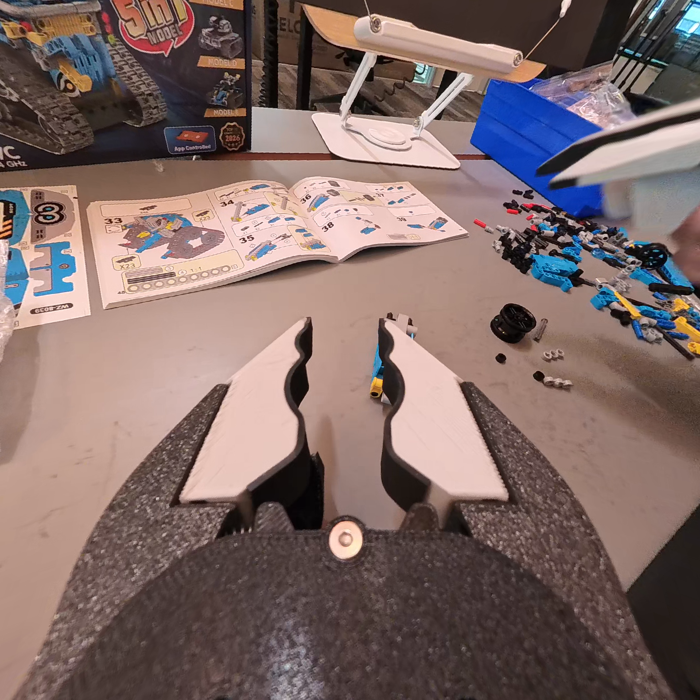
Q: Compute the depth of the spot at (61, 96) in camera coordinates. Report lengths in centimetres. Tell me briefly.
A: The distance between the lens and the spot at (61, 96) is 25 cm.
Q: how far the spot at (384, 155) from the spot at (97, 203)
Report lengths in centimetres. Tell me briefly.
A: The 3D distance between the spot at (384, 155) and the spot at (97, 203) comes to 37 cm.
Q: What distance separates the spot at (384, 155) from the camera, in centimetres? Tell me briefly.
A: The spot at (384, 155) is at a depth of 45 cm.
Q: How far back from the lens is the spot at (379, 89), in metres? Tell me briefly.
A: From where the picture was taken, the spot at (379, 89) is about 2.42 m away.
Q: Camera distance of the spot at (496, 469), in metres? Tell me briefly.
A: The depth of the spot at (496, 469) is 0.07 m.
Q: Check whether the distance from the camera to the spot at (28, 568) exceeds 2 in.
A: Yes.
